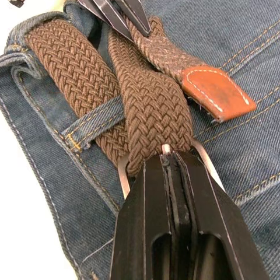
1. distance camera the silver buckle at pixel (124, 178)
In m, please.
0.093
2. what is distance of the point at (176, 177) to the camera
In m, please.
0.072
3. Could you estimate how far the point at (79, 80) is from the camera? In m, please.
0.120
4. Farther one, the point at (228, 185) or the point at (68, 115)?
point at (68, 115)
5. Say the depth of the point at (152, 123). In m, please.
0.091
6. From this vantage point, how far off is the point at (174, 214)? In m, please.
0.061
7. Quick one: depth of the point at (140, 27)? In m, please.
0.133
8. How far is the point at (152, 123) to the silver buckle at pixel (124, 178)? In m, please.
0.025
